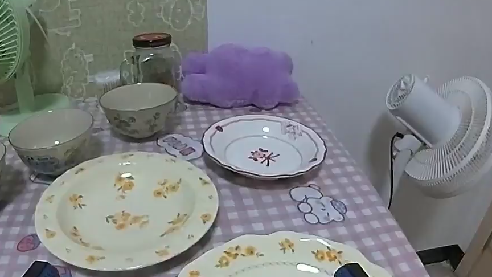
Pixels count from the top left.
Compared with the white fan, the purple plush toy sits to the left in the photo.
Considering only the image's vertical axis, the way the purple plush toy lies from the white fan is up.
